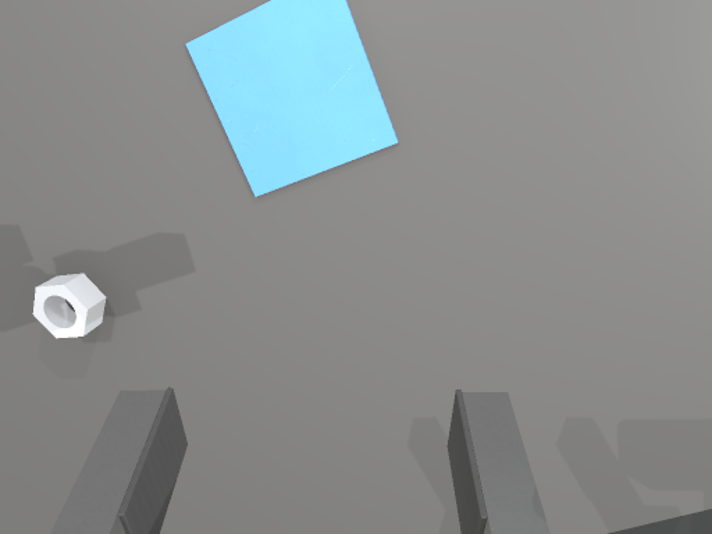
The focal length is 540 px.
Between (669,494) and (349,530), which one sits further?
(349,530)

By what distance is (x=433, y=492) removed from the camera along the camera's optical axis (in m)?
0.319

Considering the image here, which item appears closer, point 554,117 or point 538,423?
point 554,117

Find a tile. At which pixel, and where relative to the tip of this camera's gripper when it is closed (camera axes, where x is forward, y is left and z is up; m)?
(292, 91), offset (0.116, 0.019, 0.117)

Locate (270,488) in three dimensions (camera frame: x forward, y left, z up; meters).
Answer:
(0.344, 0.054, -0.141)

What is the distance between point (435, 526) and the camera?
328mm

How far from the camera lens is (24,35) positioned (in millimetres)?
267

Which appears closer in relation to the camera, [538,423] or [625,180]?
[625,180]

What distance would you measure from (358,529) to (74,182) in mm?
265

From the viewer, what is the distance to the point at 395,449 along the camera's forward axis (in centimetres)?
31.3

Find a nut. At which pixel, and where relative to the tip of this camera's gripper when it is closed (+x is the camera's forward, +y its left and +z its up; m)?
(61, 312), offset (0.185, 0.162, 0.010)

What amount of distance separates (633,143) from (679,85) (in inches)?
1.06

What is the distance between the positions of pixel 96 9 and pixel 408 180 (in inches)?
6.57

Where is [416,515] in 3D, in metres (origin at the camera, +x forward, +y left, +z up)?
(0.328, -0.037, -0.150)

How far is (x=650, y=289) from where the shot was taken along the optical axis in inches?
9.86

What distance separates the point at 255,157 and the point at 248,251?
5.0 cm

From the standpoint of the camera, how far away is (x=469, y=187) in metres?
0.250

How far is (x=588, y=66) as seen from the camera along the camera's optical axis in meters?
0.222

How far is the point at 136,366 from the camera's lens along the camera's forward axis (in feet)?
1.081
